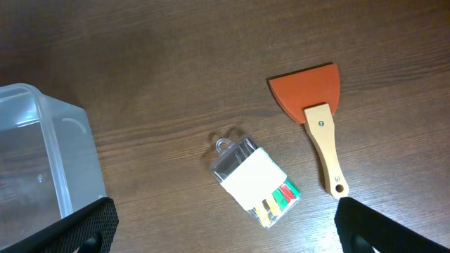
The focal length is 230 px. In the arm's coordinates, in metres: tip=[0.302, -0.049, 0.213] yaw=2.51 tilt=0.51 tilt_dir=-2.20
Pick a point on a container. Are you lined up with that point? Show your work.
Container: pixel (50, 199)
Going straight down, the gripper lands at: (223, 165)
Error right in the image ≈ -0.244 m
Error up in the image ≈ -0.053 m
Image right, in the arm's axes = (cos(yaw), sin(yaw)) = (cos(2.51), sin(2.51)) = (-0.807, 0.590)
Image up, in the arm's axes = (-sin(yaw), cos(yaw)) = (-0.590, -0.807)
Move = error right · image right + error up · image up = -0.244 · (-0.807, 0.590) + (-0.053) · (-0.590, -0.807) = (0.228, -0.101) m
Goal = tip + move = (0.302, -0.049) + (0.228, -0.101) = (0.530, -0.150) m
Length of the move = √(0.228² + (-0.101)²) = 0.249 m
Lined up (within 0.02 m)? 0.249 ≥ 0.02, so no
